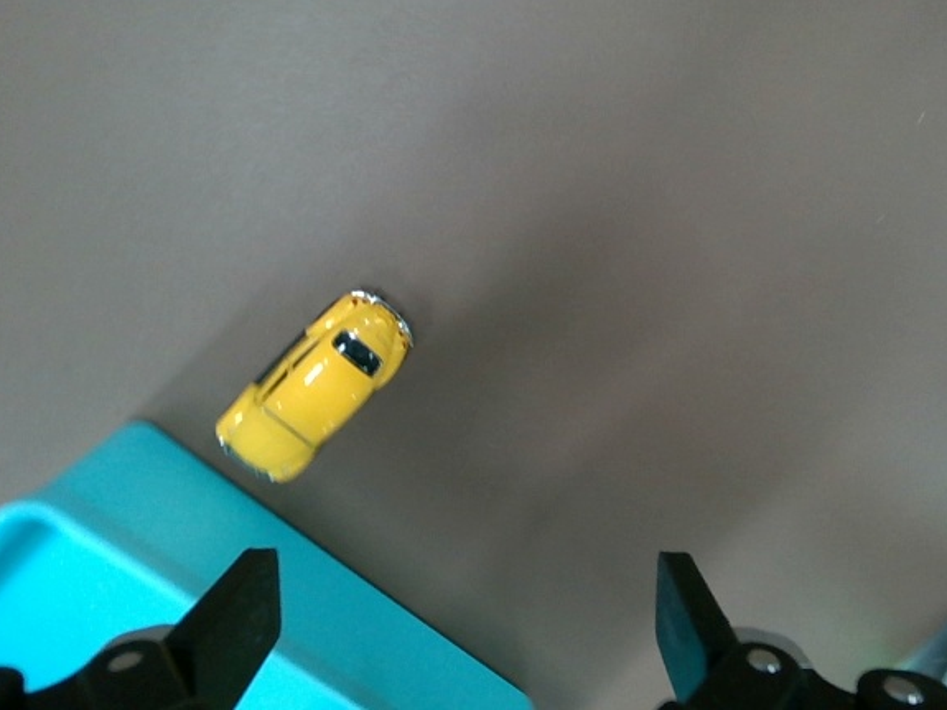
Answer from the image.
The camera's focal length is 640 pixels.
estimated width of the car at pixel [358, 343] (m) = 0.043
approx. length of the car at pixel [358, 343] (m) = 0.098
